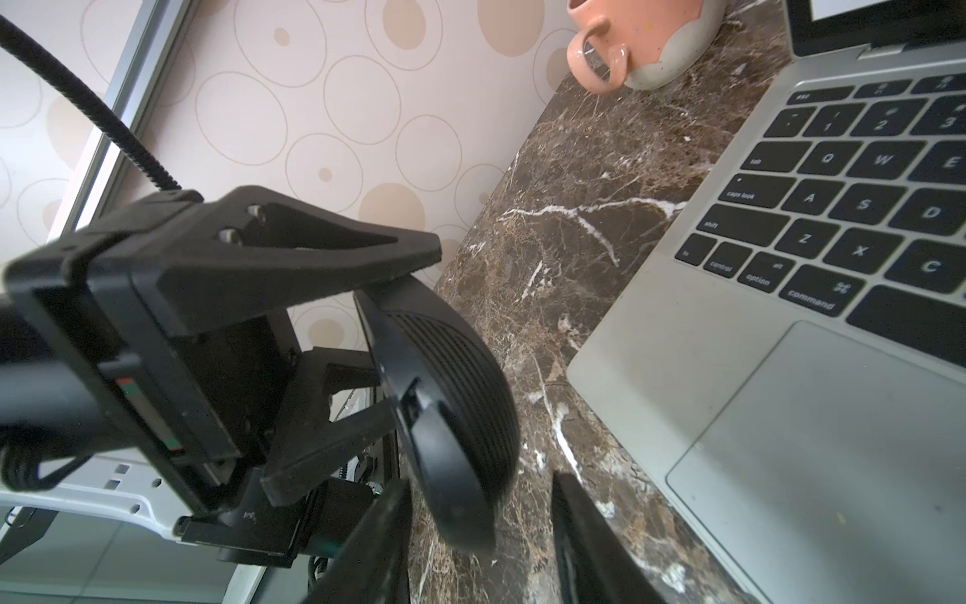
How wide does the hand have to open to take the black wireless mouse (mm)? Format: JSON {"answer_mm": 30}
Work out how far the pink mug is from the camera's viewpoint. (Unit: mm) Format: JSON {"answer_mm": 259}
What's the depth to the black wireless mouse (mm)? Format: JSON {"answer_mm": 81}
